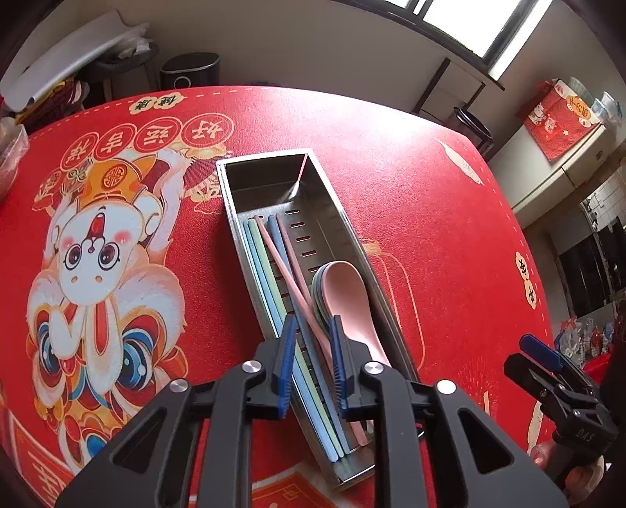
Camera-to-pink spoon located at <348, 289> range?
About 18.2 cm
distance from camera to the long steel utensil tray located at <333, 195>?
About 20.5 cm
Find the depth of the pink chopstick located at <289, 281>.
About 20.2 cm
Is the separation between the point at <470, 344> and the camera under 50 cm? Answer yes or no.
Yes
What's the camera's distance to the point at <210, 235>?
About 20.5 cm
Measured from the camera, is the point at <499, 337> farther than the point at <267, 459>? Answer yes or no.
Yes
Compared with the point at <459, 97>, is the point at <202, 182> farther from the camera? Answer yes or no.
No
